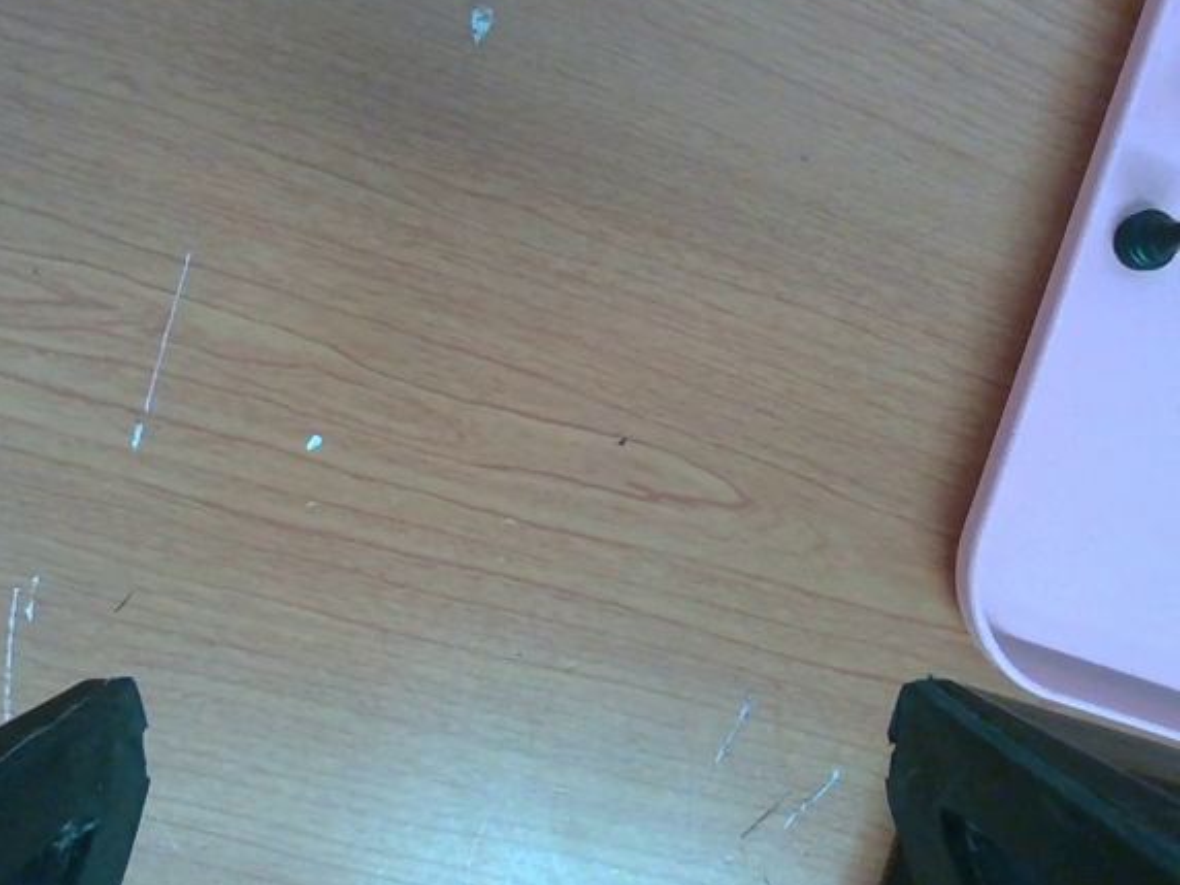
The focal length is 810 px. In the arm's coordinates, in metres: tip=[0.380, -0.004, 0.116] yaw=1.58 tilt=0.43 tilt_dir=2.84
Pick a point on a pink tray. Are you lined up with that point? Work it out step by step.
Pink tray: at (1067, 588)
Where the gripper would land: (458, 570)
Error right in the image ≈ 0.165 m
Error up in the image ≈ -0.009 m
Image right, in the arm's axes = (cos(yaw), sin(yaw)) = (cos(1.58), sin(1.58)) = (-0.009, 1.000)
Image up, in the arm's axes = (-sin(yaw), cos(yaw)) = (-1.000, -0.009)
Move = error right × image right + error up × image up = 0.165 × (-0.009, 1.000) + (-0.009) × (-1.000, -0.009) = (0.008, 0.165) m
Goal = tip + move = (0.380, -0.004) + (0.008, 0.165) = (0.388, 0.161) m
Distance to move = √(0.008² + 0.165²) = 0.165 m
Lined up (within 0.02 m)? 0.165 ≥ 0.02, so no
